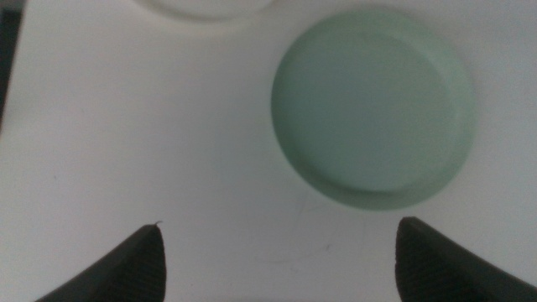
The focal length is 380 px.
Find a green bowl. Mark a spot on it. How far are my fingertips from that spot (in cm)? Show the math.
Where the fingertips would meet: pixel (280, 250), depth ≈ 11.9 cm
Green bowl: pixel (374, 106), depth ≈ 35.1 cm
Forward = object depth - fingertip depth = 35.1 - 11.9 = 23.2 cm
Right of the fingertips ≈ 9.4 cm
Down from the fingertips ≈ -7.2 cm
Total distance = √(forward² + right² + down²) = √(23.2² + 9.4² + (-7.2)²) = 26.0 cm
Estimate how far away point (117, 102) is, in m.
0.33
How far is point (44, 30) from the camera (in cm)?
32.8
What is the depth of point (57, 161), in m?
0.31
